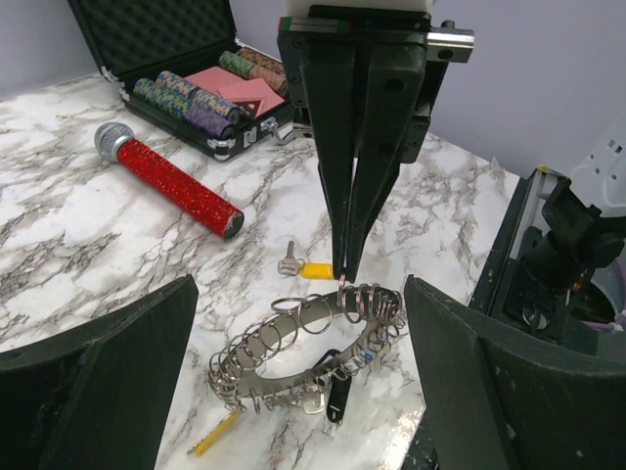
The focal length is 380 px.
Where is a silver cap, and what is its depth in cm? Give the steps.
Pixel: (111, 134)
Opposite edges: (100, 154), (122, 123)
Size in pixels = sqrt((122 - 100)^2 + (154 - 123)^2) = 38 px
Physical size: about 4.9 cm
Depth = focal length * physical size / size in pixels = 380 * 4.9 / 38 = 49.0 cm
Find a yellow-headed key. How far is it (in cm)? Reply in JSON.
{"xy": [311, 269], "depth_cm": 45.3}
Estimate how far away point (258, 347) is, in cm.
21.6
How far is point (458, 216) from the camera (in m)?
0.585
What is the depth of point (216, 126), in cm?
54.2
